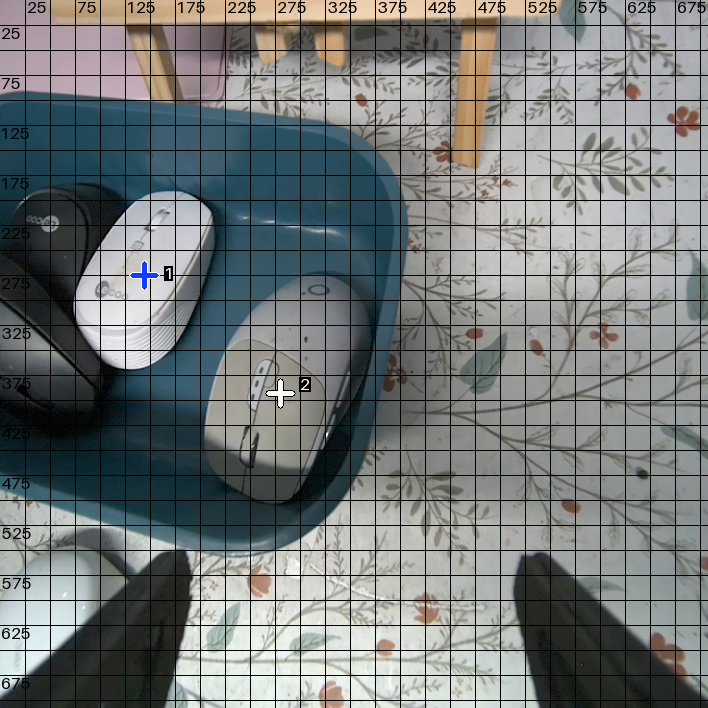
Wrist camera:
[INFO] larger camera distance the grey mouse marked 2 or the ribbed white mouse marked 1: the ribbed white mouse
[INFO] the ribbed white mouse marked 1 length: 0.096 meters
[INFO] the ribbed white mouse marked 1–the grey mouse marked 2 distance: 0.099 meters
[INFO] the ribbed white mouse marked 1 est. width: 0.062 meters
